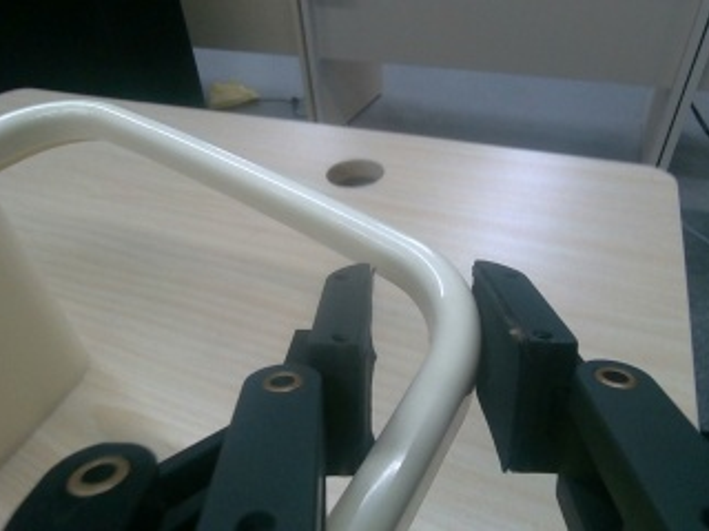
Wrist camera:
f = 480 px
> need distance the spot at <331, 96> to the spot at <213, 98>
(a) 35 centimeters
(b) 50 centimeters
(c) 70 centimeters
(c)
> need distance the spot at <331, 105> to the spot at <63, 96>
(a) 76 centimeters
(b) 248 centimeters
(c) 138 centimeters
(c)
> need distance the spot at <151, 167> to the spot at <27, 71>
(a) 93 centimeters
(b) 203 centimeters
(a)
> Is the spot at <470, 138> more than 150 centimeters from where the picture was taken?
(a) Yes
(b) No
(a)
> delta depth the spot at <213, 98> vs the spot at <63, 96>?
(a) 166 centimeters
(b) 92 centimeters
(a)
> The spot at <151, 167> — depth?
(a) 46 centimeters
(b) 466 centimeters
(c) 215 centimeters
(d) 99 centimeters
(a)
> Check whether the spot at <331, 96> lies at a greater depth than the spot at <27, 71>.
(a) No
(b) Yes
(b)
